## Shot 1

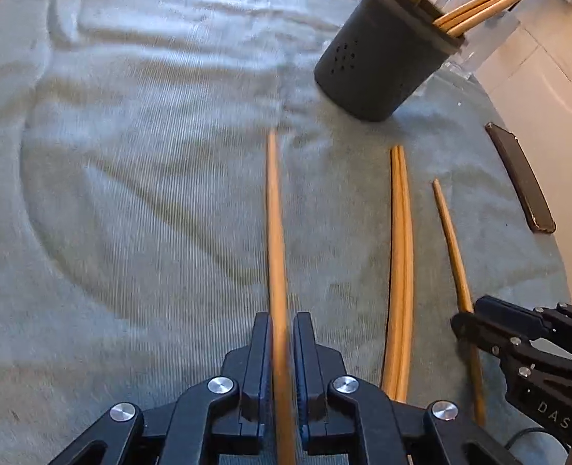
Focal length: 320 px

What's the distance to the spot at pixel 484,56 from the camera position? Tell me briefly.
Around 15.1 in.
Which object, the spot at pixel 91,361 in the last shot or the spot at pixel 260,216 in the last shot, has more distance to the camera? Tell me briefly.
The more distant is the spot at pixel 260,216 in the last shot.
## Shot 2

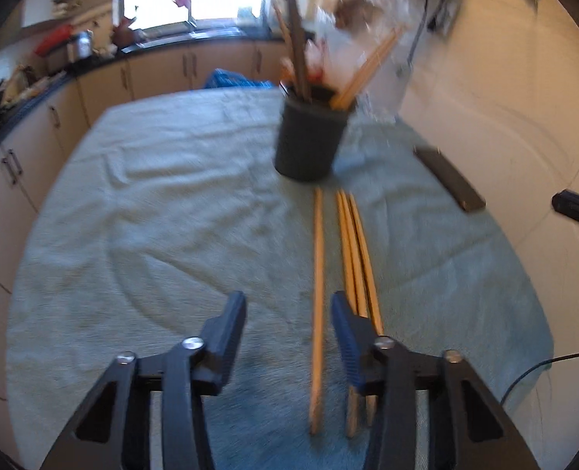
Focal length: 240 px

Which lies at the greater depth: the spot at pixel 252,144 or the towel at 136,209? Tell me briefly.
Farther: the spot at pixel 252,144
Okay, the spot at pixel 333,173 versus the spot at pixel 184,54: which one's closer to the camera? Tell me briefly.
The spot at pixel 333,173 sits closer.
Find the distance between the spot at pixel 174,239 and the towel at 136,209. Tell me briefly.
Best guess: 2.6 in.
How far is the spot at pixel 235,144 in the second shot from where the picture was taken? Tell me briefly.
Somewhere near 12.2 in.
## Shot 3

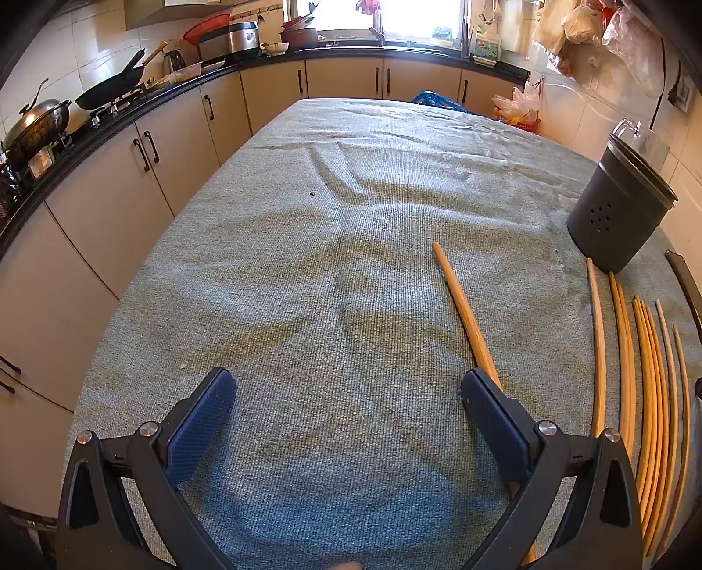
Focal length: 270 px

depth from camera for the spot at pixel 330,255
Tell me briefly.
6.1 in or so.
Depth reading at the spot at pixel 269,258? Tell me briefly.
The camera is 6.1 in from the spot at pixel 269,258.
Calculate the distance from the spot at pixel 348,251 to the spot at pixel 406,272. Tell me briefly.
Around 1.4 in, point to point.
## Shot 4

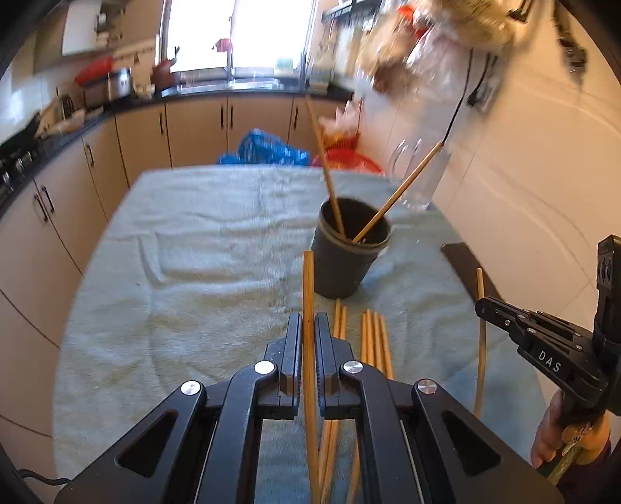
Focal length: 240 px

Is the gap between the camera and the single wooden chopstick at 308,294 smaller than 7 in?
yes
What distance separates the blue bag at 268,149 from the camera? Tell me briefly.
Close to 30.7 in.
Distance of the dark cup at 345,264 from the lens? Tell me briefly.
9.8 in, roughly.
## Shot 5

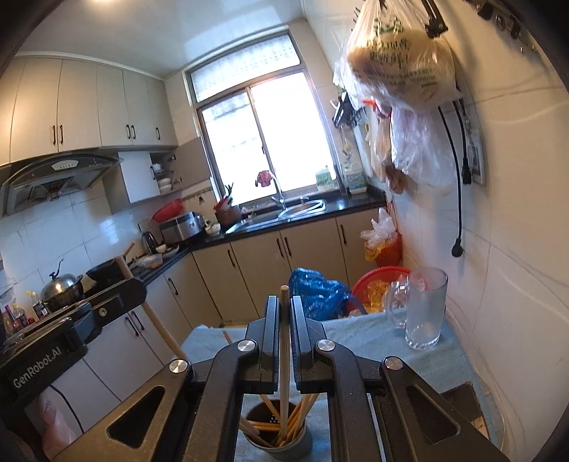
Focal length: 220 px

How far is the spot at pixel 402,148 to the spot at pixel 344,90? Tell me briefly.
Just about 26.3 in.
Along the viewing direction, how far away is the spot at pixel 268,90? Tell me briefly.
Its depth is about 65.5 in.
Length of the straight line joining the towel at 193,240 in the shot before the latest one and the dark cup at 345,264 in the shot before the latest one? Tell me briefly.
~8.8 in
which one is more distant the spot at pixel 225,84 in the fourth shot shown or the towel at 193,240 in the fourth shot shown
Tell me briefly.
I think the spot at pixel 225,84 in the fourth shot shown.
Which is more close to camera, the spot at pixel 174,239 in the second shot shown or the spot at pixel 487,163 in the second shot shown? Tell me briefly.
The spot at pixel 174,239 in the second shot shown is closest.
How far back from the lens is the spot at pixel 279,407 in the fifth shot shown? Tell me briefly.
9.4 in, roughly.
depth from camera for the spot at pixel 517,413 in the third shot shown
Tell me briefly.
Estimated at 2.8 in.
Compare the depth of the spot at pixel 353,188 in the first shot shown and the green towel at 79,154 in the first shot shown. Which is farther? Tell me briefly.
The spot at pixel 353,188 in the first shot shown, I'd say.
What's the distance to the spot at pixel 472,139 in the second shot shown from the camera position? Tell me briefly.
16.8 in.
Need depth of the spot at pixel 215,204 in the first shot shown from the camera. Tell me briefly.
6.1 in, roughly.
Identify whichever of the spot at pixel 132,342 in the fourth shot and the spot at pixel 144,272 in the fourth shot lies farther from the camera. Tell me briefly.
The spot at pixel 144,272 in the fourth shot is deeper.
